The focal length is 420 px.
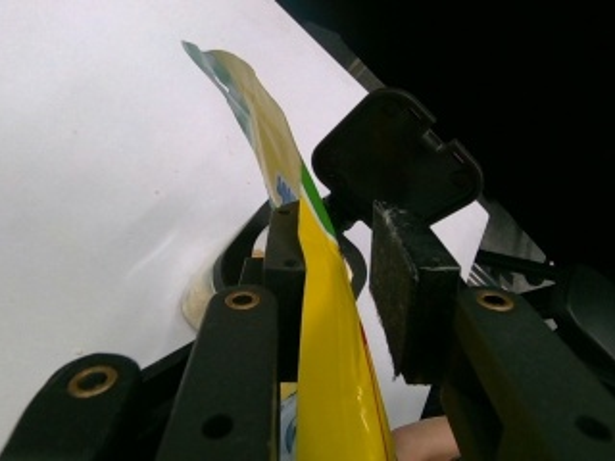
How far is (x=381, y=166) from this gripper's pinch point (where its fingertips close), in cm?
11.2

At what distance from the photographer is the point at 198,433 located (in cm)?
4.8

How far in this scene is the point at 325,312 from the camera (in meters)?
0.080

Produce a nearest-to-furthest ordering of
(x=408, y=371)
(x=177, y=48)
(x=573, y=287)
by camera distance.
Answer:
(x=408, y=371) < (x=177, y=48) < (x=573, y=287)

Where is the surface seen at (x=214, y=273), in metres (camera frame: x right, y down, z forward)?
(-0.048, 0.022, 0.213)

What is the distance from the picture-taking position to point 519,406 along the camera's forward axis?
54mm

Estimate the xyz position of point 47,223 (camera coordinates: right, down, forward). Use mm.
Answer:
(-153, -4, 240)

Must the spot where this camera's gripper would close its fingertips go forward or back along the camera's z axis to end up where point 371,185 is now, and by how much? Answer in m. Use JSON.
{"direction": "forward", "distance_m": 0.112}

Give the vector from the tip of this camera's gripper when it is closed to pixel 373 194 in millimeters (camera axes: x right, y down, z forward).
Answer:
(28, -21, 116)

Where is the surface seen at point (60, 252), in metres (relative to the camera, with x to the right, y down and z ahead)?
(-0.144, 0.013, 0.239)

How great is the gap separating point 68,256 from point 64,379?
0.211 meters

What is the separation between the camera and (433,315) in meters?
0.081

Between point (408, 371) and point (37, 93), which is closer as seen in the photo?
point (408, 371)

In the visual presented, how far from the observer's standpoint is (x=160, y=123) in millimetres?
302

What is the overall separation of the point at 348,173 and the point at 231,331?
170 mm

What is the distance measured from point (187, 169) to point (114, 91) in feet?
0.246

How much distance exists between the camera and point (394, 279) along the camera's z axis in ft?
0.299

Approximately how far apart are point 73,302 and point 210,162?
5.30 inches

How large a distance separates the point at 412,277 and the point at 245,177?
25.7cm

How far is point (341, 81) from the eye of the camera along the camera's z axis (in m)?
0.422

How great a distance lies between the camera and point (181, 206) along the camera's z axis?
288 millimetres

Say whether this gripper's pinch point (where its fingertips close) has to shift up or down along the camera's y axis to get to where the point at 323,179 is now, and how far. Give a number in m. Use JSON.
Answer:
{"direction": "up", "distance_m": 0.031}

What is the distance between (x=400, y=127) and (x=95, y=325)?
0.198m

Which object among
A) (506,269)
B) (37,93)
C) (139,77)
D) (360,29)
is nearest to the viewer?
(37,93)

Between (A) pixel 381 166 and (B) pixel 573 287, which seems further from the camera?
(B) pixel 573 287

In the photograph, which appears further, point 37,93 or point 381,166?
point 37,93

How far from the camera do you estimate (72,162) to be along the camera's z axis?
260 mm
